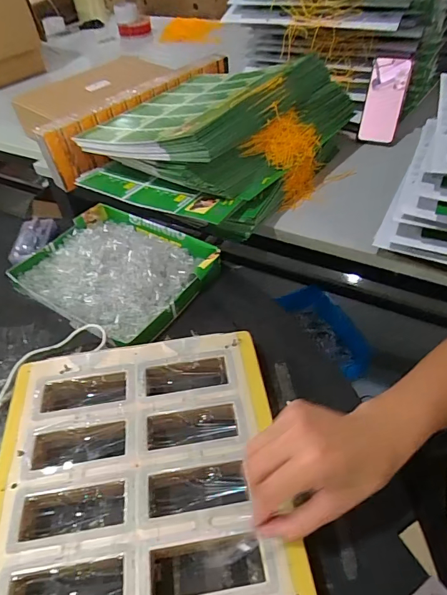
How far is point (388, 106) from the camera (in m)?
0.847
